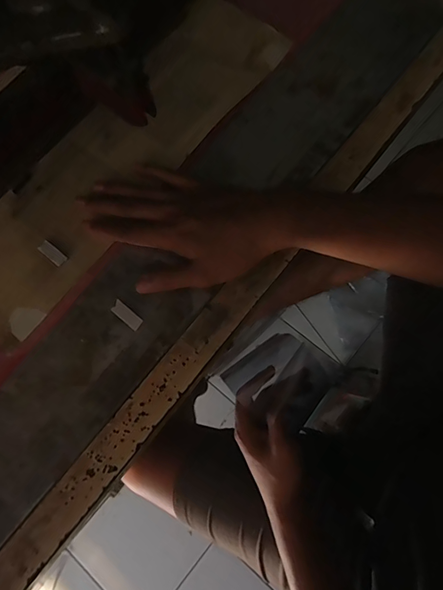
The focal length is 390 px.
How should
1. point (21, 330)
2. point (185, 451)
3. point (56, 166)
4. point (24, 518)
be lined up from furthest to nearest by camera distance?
point (185, 451) > point (56, 166) > point (21, 330) > point (24, 518)

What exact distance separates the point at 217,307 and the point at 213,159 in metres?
0.15

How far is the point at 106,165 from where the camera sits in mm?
400

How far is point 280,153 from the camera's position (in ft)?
1.32

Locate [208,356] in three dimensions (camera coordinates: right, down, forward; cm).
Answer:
(-1.1, 5.5, 35.2)

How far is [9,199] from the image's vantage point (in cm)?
40.1

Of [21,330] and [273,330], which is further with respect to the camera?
[273,330]

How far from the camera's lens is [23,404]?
1.122 ft

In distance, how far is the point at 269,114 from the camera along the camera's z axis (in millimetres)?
421

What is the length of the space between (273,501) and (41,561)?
231mm

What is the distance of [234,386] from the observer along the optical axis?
18.60 inches

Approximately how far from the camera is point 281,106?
0.42 meters

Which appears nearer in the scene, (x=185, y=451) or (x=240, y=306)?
(x=240, y=306)

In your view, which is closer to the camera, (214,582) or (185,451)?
(185,451)

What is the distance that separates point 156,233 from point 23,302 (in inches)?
5.50

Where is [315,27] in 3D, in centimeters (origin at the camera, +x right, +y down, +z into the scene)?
(10.9, -30.9, 45.4)

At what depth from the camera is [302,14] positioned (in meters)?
0.46

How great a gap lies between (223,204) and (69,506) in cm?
28.2

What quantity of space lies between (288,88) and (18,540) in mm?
497

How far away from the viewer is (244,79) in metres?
0.43

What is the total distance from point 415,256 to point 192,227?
0.20 m

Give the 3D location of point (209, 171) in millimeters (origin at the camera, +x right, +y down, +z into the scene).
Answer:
(-12, -121, 387)

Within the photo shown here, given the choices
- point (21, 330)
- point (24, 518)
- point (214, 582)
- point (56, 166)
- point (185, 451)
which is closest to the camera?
point (24, 518)
